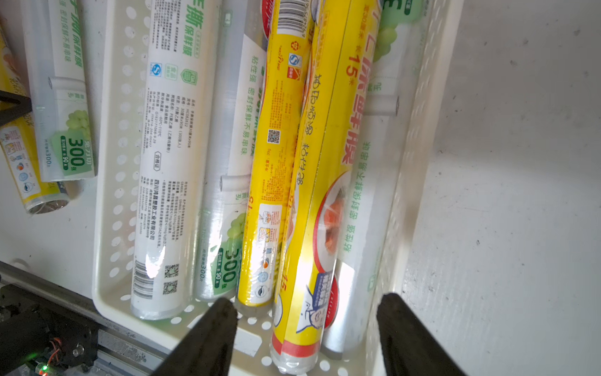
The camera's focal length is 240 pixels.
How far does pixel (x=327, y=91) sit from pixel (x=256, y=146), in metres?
0.084 meters.
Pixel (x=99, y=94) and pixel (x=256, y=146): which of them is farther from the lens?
Pixel (x=99, y=94).
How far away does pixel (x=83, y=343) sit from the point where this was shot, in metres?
0.348 meters.
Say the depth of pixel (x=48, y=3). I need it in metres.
0.267 meters.
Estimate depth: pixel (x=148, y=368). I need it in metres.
0.330 meters.
